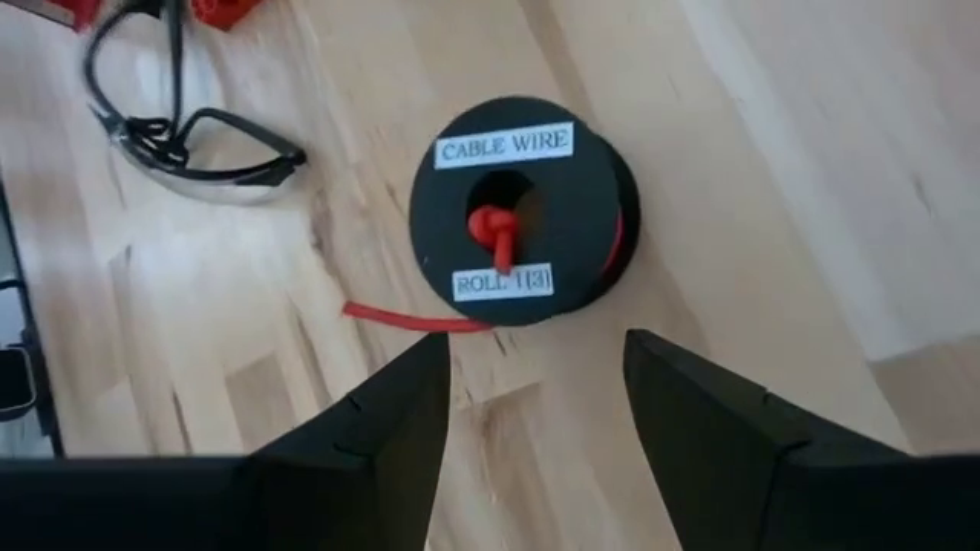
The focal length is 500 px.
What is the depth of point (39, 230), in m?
0.349
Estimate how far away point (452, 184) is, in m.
0.148
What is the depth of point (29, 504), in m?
0.034
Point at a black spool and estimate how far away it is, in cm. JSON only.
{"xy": [576, 176], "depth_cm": 13.3}
